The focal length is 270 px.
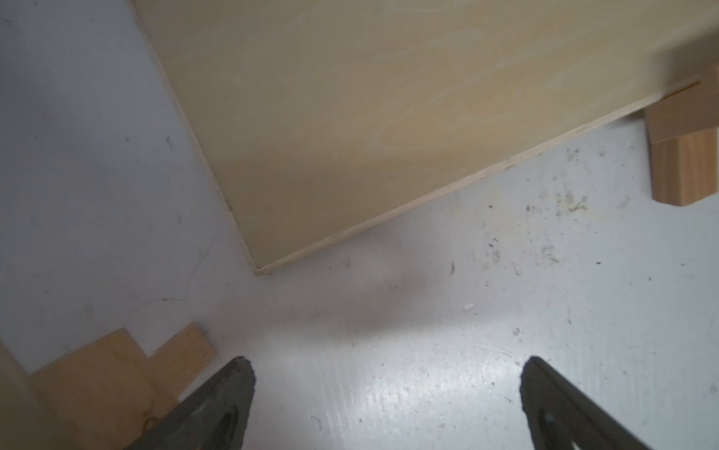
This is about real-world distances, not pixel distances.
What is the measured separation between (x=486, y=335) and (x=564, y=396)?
0.067 m

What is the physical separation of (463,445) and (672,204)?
161 mm

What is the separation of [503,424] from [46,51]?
28.5 centimetres

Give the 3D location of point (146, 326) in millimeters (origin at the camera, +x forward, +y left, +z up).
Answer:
(132, 104, -47)

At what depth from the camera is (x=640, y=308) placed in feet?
0.457

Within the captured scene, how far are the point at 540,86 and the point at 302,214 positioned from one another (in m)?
0.129

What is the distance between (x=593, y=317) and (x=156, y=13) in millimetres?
260

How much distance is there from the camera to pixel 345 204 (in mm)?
132

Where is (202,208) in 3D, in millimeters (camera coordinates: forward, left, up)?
(134, 77, 7)

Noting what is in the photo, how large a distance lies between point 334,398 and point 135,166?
14.6 centimetres

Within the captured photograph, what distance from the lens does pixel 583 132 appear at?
134mm

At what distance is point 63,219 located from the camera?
0.132 m

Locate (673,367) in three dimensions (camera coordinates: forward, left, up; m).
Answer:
(0.139, -0.172, -0.073)

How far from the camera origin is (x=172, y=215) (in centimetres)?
13.3

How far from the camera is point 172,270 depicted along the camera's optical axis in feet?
0.436

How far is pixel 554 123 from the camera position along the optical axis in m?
0.133

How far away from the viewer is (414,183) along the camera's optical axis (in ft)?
0.432

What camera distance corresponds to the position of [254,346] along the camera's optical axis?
134 millimetres
